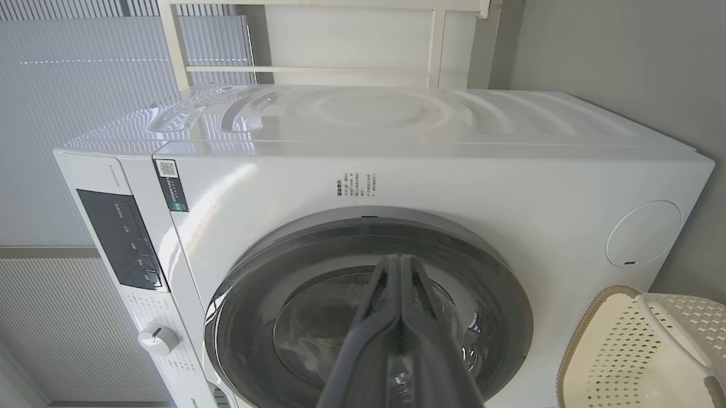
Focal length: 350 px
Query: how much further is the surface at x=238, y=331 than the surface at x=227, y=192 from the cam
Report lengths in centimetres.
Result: ~6.9 centimeters
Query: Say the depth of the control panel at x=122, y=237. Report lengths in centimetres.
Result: ~45.3 centimeters
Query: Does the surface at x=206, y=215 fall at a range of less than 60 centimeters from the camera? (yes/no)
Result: Yes
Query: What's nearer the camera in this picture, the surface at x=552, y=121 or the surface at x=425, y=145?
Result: The surface at x=425, y=145
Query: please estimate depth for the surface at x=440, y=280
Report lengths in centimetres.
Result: ~42.5 centimeters
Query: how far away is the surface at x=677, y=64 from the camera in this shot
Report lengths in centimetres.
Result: ~44.6 centimeters
